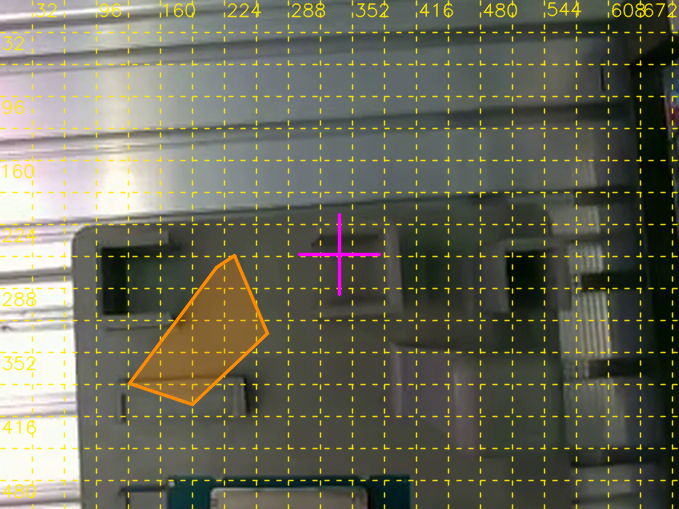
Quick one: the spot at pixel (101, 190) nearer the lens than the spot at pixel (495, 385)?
no
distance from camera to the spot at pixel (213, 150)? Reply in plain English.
Maybe 38.1 cm.
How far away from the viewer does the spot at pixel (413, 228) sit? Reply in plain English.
Depth: 38.5 cm.
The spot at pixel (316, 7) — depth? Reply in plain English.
The spot at pixel (316, 7) sits about 39.4 cm away.
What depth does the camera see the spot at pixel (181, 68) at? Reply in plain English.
Roughly 38.3 cm from the viewpoint.
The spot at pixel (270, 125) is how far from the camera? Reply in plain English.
It's 38.7 cm away.
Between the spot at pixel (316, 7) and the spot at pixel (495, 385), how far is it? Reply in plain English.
Straight line: 22.4 cm.
